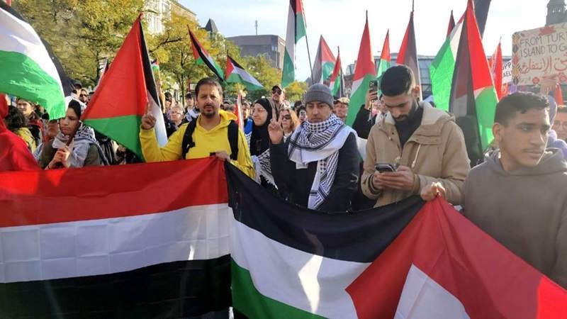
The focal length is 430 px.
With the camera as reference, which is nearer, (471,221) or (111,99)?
(471,221)

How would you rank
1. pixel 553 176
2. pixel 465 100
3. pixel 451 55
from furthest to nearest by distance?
pixel 451 55 > pixel 465 100 > pixel 553 176

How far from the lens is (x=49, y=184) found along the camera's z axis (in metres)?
2.95

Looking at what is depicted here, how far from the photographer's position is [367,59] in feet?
23.0

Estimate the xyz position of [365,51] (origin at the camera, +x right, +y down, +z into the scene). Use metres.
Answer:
(1.36, -1.79, 7.20)

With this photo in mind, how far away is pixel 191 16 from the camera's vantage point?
72.5m

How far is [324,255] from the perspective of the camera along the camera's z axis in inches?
104

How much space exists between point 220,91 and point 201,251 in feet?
4.76

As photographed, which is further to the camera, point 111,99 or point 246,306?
point 111,99

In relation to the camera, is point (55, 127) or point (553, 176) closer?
point (553, 176)

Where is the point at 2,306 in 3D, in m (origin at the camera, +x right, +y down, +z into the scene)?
(-1.80, 0.94, 2.79)

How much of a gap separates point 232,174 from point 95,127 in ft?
3.98

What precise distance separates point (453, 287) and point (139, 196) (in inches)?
82.1

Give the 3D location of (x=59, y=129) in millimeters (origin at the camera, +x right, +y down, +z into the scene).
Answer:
(-2548, -342, 4934)

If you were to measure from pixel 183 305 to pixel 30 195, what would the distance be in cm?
127

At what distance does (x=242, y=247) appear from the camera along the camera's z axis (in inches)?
116

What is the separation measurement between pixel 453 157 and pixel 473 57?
6.00ft

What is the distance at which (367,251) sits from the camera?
2.50m

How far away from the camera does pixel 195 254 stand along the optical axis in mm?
3033

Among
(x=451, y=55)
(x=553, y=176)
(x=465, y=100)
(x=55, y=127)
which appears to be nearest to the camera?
(x=553, y=176)

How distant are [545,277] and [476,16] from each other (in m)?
3.58

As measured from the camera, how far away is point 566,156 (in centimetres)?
365

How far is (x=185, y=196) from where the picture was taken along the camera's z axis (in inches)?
121
